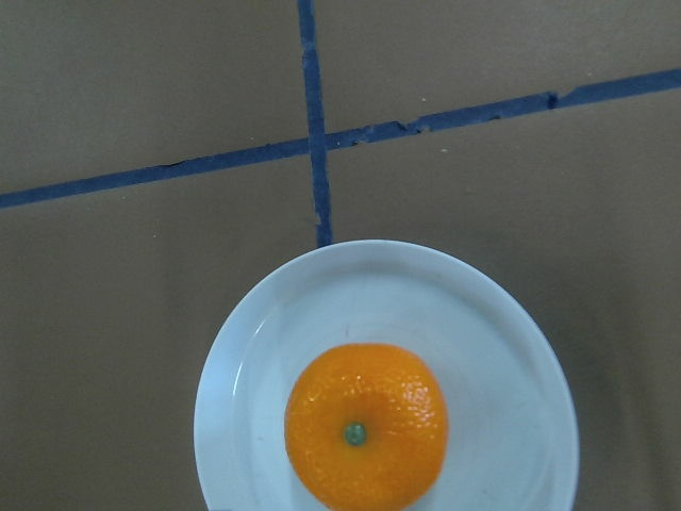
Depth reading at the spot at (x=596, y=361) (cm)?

I'd estimate 23.3 cm.

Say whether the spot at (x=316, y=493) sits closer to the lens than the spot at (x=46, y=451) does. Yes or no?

Yes

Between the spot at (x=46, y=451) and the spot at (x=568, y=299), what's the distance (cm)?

About 32.1 cm.

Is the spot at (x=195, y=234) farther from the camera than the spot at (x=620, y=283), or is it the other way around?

The spot at (x=195, y=234) lies farther out.

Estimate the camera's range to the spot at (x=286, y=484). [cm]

Estimated at 26.1 cm.

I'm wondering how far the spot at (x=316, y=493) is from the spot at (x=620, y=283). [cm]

17.5 cm

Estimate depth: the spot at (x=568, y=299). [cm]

Approximately 24.0 cm.

